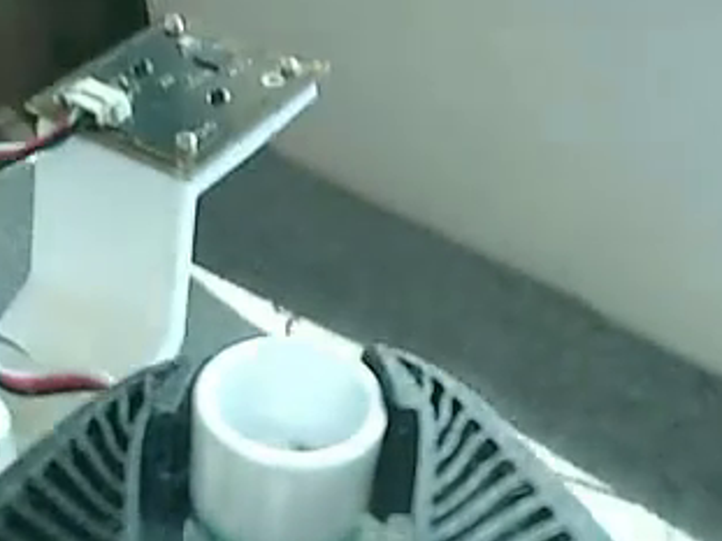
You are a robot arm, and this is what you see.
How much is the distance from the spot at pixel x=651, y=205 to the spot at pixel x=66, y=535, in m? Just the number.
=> 0.474
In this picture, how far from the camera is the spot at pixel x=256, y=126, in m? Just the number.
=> 0.175
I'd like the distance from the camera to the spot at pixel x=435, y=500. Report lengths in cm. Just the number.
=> 10.3
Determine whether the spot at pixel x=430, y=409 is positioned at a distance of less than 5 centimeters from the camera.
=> No
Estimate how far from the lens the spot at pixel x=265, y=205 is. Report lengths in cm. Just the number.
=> 68.6
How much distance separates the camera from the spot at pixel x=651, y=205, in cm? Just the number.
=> 53.3
